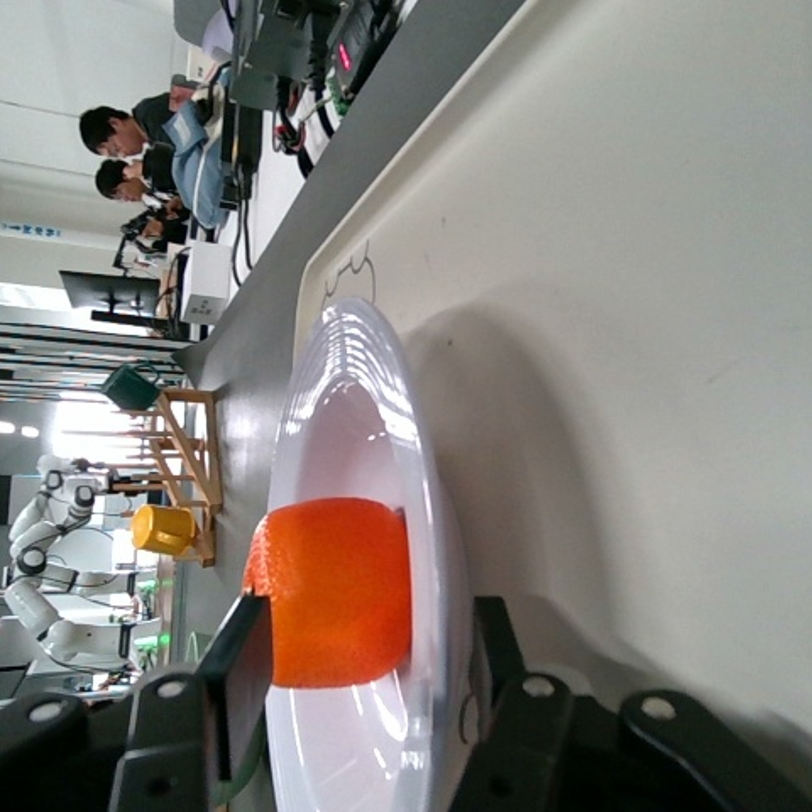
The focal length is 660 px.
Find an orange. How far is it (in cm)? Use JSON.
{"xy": [329, 559], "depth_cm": 21.9}
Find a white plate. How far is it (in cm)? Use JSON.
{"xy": [373, 748], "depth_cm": 24.2}
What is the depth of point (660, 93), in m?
0.141
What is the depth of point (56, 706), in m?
0.112
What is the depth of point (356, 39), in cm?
36.9
